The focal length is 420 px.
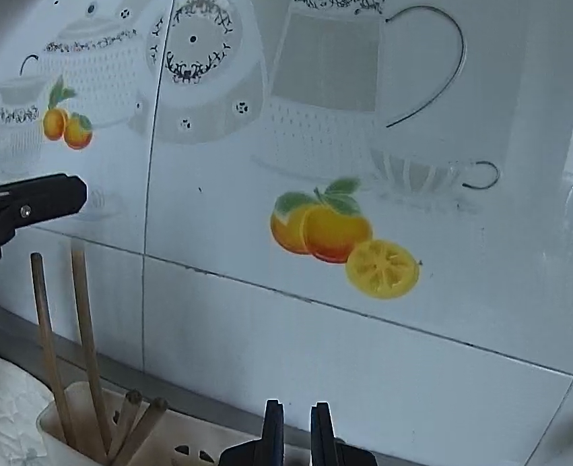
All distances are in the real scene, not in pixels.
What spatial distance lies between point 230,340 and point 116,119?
0.191 meters

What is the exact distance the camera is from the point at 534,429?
23.8 cm

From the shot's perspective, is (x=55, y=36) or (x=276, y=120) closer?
(x=276, y=120)

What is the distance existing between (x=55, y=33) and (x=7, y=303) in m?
0.290

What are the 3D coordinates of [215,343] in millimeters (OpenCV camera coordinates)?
(-55, 83, 306)

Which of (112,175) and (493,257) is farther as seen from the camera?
(112,175)

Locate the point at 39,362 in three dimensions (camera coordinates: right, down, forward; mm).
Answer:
(-252, 119, 351)

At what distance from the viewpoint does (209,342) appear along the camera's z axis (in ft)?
1.008

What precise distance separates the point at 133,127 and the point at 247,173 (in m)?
0.099

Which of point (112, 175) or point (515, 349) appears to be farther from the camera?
point (112, 175)

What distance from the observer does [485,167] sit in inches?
8.77

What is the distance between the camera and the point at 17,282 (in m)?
0.372

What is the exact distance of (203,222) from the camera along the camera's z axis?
287 mm

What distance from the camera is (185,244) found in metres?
0.295

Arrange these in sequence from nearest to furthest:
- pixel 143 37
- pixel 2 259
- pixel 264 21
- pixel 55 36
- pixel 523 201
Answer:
pixel 523 201 → pixel 264 21 → pixel 143 37 → pixel 55 36 → pixel 2 259

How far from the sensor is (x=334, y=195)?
25.5 cm

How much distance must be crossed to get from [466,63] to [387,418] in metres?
0.246

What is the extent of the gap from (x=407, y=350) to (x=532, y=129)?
164 millimetres

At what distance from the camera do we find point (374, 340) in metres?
0.266

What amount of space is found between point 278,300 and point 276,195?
7.1cm

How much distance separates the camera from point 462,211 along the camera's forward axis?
9.13 inches

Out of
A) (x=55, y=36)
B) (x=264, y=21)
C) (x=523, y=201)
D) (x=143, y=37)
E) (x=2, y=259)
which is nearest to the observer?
(x=523, y=201)

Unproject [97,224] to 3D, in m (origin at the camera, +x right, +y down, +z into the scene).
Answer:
(-0.155, -0.012, 0.318)
